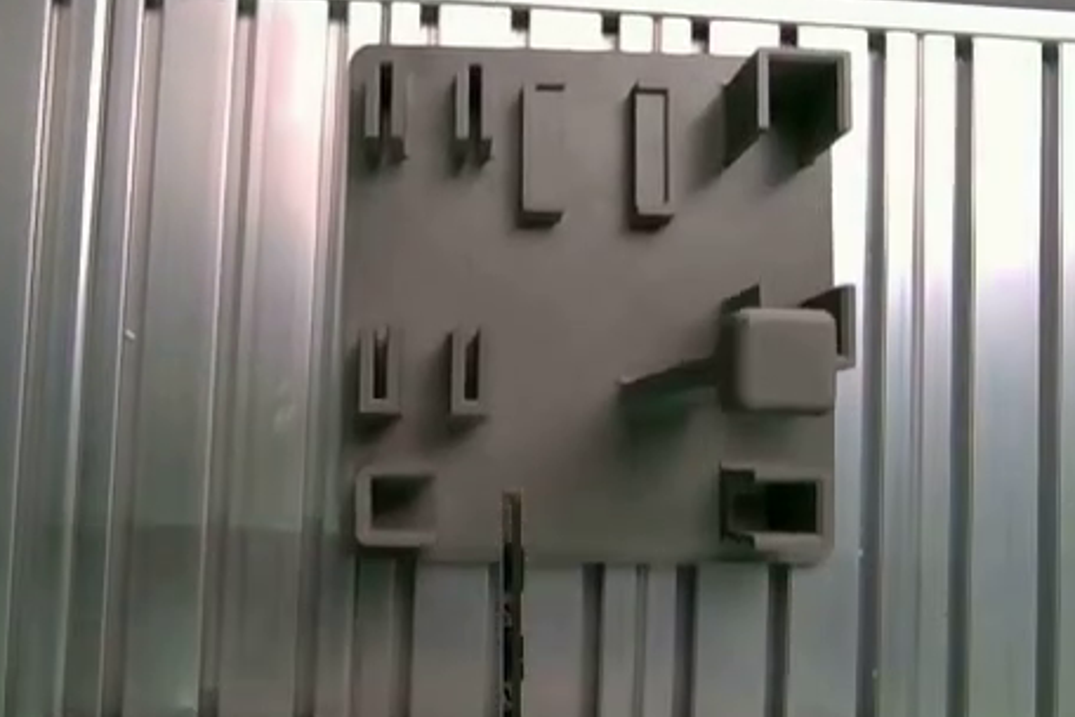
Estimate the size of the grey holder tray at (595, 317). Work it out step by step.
True size ≈ 20.1 cm
Edges: (345, 305), (852, 305)
Size in the image = 852 - 345 = 507 px
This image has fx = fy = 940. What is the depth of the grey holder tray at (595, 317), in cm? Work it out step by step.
Distance from the camera = focal length × true size / size in the image = 940 × 20.1 / 507 = 37.3 cm
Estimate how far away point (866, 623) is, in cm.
39.8
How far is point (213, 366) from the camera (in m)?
0.392
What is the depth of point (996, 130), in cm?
41.1
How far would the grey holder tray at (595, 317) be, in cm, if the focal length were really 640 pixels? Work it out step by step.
Distance from the camera = focal length × true size / size in the image = 640 × 20.1 / 507 = 25.4 cm
